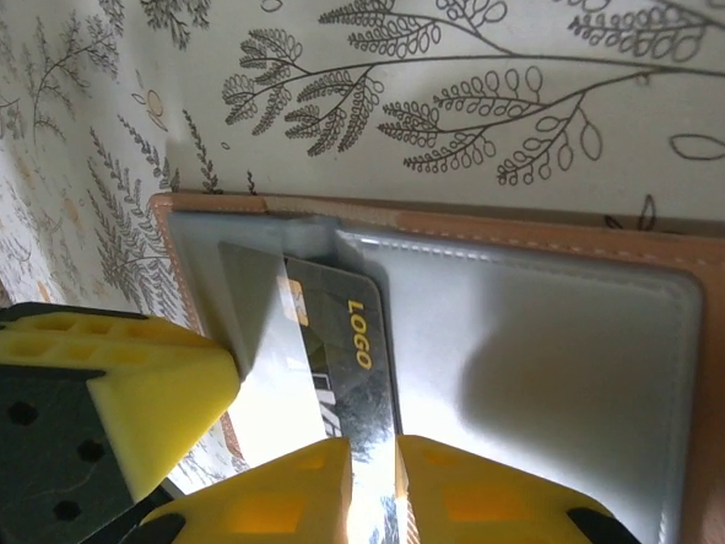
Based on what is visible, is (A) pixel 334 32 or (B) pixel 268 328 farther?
(B) pixel 268 328

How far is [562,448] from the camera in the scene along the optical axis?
0.253ft

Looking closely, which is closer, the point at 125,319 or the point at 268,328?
the point at 268,328

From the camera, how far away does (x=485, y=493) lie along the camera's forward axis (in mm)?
70

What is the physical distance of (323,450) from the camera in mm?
83

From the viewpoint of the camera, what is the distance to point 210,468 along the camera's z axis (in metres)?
0.25

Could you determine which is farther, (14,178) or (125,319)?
(14,178)

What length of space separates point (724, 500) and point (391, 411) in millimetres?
57

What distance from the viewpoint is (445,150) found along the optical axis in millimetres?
80

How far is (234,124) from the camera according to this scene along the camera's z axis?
4.59 inches

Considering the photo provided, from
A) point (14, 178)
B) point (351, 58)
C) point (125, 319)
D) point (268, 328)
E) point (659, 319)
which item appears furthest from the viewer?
point (14, 178)

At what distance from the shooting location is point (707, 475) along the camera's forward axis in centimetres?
6.4

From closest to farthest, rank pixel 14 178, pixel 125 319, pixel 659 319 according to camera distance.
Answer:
1. pixel 659 319
2. pixel 125 319
3. pixel 14 178

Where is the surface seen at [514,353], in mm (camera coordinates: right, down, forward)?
(24, 13, 77)

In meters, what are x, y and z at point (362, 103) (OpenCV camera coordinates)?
(0.000, -0.031, 0.088)

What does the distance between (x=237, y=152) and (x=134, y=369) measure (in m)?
0.06

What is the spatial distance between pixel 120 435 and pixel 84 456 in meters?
0.01

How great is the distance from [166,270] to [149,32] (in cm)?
8.6

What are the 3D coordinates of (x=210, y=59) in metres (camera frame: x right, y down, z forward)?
(-0.036, -0.050, 0.113)

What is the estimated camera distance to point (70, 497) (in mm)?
117

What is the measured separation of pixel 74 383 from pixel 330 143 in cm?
8.1

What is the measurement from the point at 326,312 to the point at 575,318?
0.172 feet

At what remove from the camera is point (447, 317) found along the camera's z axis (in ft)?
0.27
